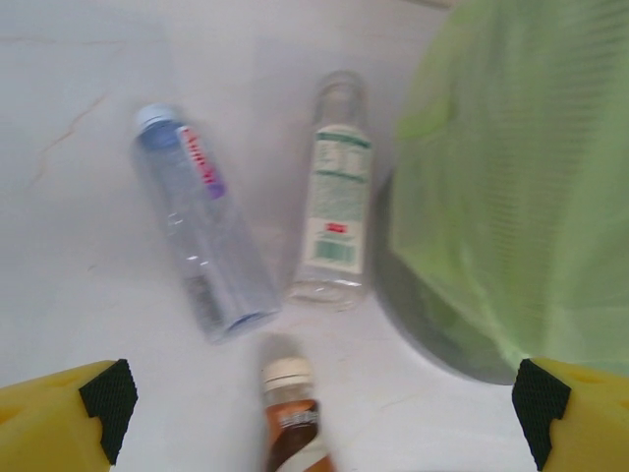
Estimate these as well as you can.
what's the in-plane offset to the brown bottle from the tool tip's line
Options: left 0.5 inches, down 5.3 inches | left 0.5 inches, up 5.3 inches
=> left 0.5 inches, down 5.3 inches
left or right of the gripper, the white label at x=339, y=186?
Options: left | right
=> right
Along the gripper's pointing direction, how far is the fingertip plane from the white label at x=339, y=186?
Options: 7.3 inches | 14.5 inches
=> 7.3 inches
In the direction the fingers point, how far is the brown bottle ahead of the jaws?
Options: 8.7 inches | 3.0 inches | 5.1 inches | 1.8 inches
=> 3.0 inches
